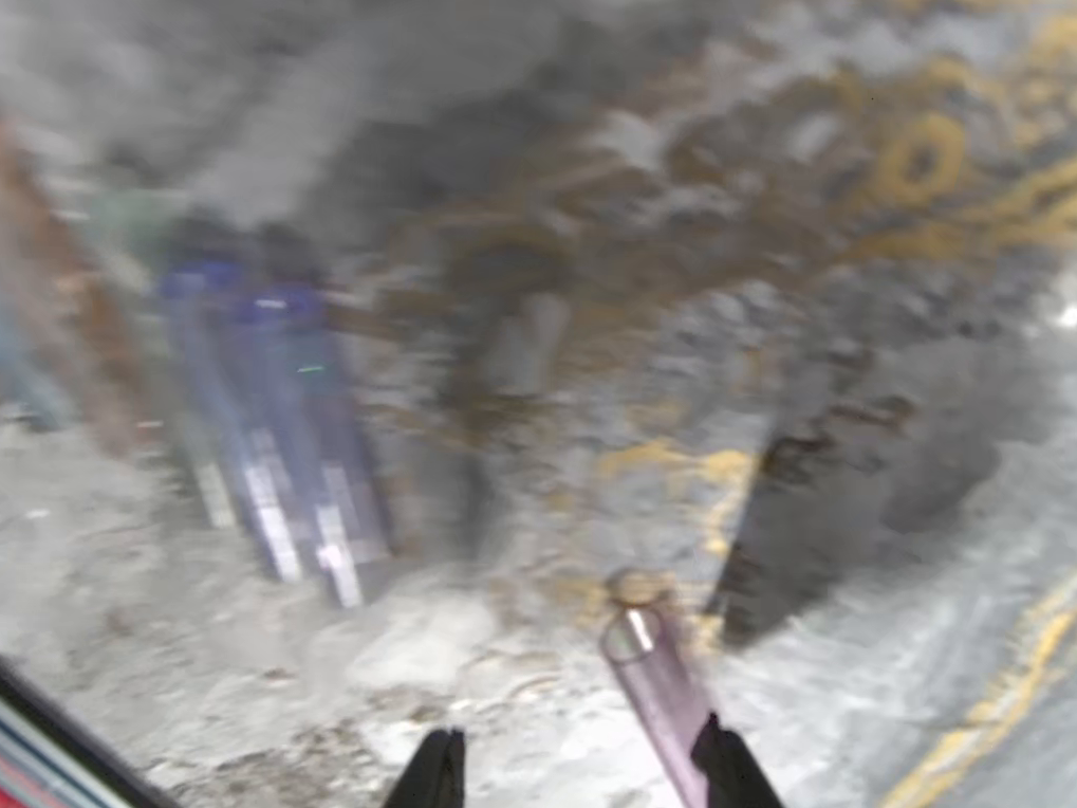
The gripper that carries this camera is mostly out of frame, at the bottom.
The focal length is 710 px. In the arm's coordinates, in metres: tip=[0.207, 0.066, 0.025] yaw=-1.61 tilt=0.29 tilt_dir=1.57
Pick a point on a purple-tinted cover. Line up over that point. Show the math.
Purple-tinted cover: pixel (654, 672)
Spot straight below the gripper: (631, 663)
Error right in the image ≈ 0.004 m
Error up in the image ≈ 0.000 m
Image right, in the arm's axes = (cos(yaw), sin(yaw)) = (cos(-1.61), sin(-1.61)) = (-0.039, -0.999)
Image up, in the arm's axes = (-sin(yaw), cos(yaw)) = (0.999, -0.039)
Move = error right × image right + error up × image up = 0.004 × (-0.039, -0.999) + 0.000 × (0.999, -0.039) = (0.000, -0.004) m
New position = tip + move = (0.207, 0.066) + (0.000, -0.004) = (0.207, 0.062) m
Distance to move = √(0.000² + (-0.004)²) = 0.004 m
Lined up before the move (within 0.02 m)? 0.004 < 0.02, so yes
